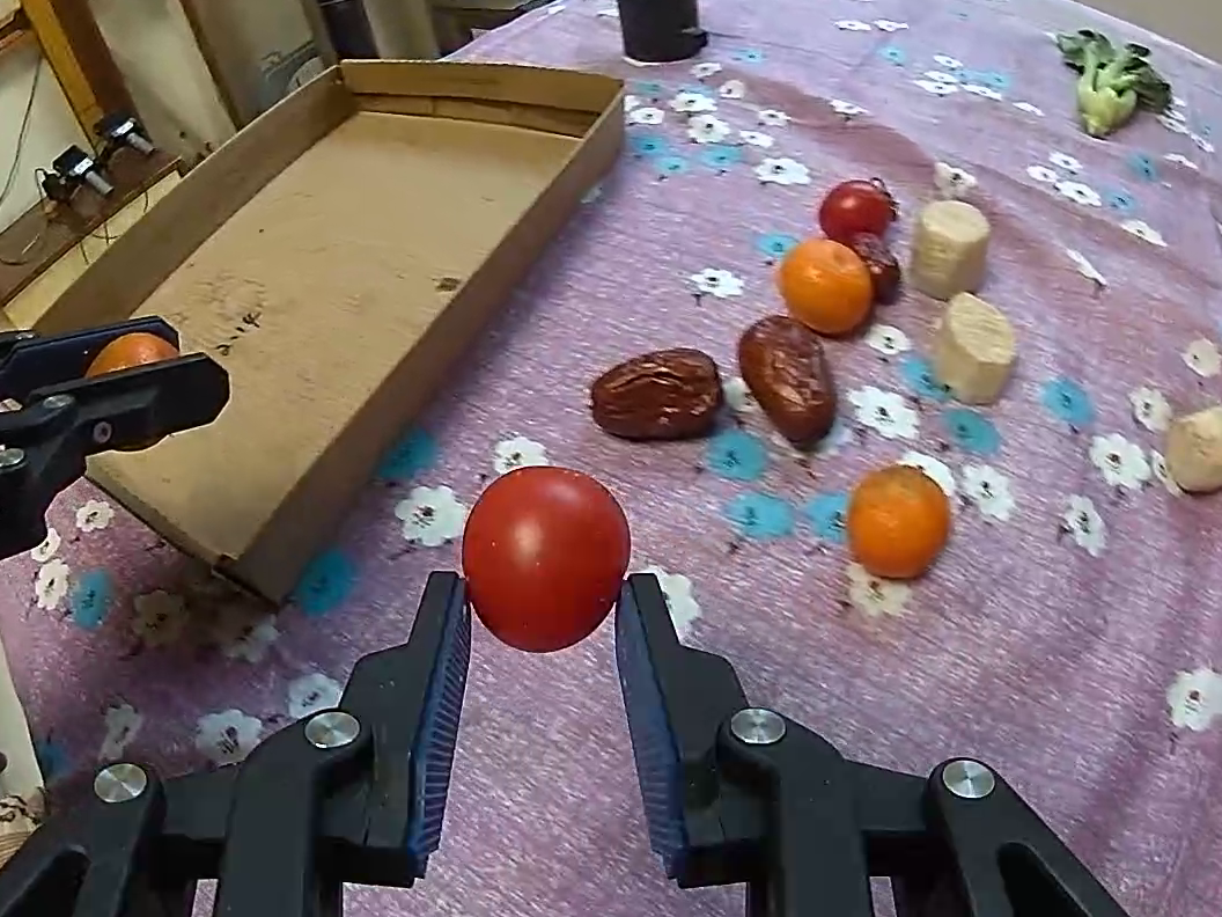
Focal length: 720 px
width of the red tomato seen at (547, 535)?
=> 28 mm
